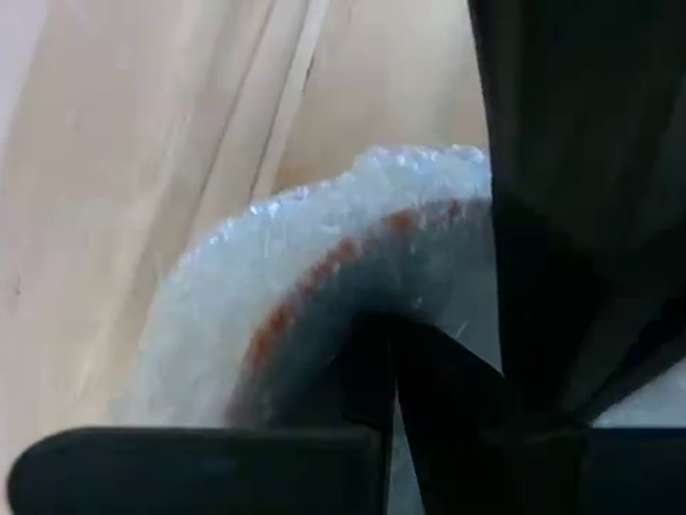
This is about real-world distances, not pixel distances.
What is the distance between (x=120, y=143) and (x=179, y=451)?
0.119 meters

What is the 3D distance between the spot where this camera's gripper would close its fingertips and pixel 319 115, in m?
0.073

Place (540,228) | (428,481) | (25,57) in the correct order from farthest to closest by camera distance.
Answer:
(25,57), (428,481), (540,228)

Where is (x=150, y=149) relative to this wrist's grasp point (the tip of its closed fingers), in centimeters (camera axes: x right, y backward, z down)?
(-7.0, -2.6, -5.0)

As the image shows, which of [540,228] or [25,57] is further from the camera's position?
[25,57]

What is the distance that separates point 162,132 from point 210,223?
29 millimetres

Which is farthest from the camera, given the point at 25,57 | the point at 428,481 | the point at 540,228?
the point at 25,57

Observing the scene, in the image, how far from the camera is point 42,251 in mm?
132

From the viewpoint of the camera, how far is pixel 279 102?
0.452 ft

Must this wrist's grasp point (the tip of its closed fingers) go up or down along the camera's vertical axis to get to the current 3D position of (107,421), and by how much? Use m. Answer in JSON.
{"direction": "down", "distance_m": 0.028}

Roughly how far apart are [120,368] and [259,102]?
0.087 meters

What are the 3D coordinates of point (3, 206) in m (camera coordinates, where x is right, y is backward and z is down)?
(-0.093, -0.130, -0.014)

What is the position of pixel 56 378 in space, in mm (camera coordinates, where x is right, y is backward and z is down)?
(-82, -135, 35)

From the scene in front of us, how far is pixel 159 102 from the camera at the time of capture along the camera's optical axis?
13.4 centimetres

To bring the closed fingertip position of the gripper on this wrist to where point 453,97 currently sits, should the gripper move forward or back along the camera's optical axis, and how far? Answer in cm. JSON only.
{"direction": "forward", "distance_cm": 3.6}

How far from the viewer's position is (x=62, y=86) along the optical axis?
0.427 feet

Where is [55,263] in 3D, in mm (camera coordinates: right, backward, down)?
(-81, -133, 2)

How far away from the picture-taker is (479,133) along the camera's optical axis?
14.6cm

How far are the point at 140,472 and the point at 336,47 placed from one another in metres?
0.130

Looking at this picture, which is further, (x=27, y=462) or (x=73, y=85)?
(x=73, y=85)

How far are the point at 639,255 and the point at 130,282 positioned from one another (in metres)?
0.128

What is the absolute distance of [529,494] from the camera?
1.69 inches

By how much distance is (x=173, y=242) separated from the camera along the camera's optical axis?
13.7 centimetres

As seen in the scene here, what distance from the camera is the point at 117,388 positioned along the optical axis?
0.137 metres

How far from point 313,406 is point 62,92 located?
119 millimetres

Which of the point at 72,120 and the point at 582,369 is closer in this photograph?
the point at 582,369

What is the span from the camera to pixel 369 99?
0.141 meters
